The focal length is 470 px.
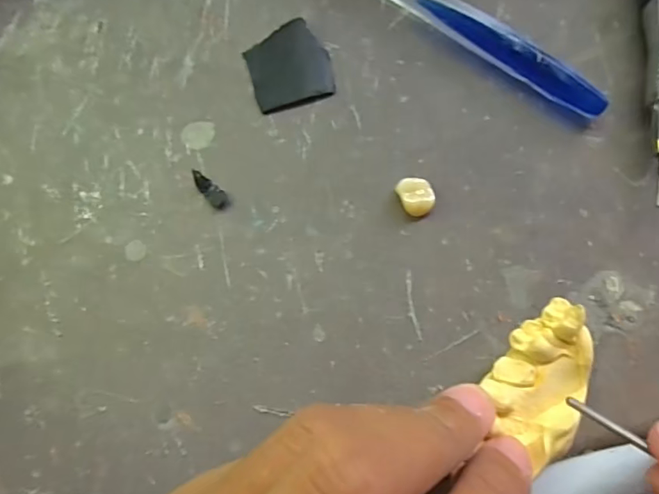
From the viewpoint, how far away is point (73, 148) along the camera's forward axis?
170 millimetres

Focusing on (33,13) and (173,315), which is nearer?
(173,315)

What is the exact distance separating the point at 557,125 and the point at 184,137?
127mm

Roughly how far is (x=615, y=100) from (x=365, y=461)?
0.151m

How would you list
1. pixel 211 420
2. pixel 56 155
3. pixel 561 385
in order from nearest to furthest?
pixel 561 385 < pixel 211 420 < pixel 56 155

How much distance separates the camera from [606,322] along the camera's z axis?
0.459 ft

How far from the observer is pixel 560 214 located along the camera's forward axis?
0.150 meters

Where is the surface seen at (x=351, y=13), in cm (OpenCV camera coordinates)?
(0.9, -8.4, 17.6)

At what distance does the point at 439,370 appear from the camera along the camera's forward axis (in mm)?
140

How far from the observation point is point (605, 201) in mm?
151

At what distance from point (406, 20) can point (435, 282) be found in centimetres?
9.6

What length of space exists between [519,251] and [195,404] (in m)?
0.112

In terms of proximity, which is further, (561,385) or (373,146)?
(373,146)

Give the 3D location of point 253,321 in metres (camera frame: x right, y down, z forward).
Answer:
(-0.023, 0.024, 0.149)

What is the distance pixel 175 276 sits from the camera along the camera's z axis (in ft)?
0.508

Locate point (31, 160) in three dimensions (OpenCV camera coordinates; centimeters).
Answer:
(-9.9, -2.8, 16.9)

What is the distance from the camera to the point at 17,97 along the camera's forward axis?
176 mm

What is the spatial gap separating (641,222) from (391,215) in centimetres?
8.2

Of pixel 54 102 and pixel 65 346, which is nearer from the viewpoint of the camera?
pixel 65 346

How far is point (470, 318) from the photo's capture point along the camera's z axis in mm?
144

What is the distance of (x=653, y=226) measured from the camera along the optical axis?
14.7 cm

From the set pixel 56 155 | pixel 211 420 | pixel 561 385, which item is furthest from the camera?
pixel 56 155

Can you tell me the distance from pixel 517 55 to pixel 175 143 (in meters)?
0.117
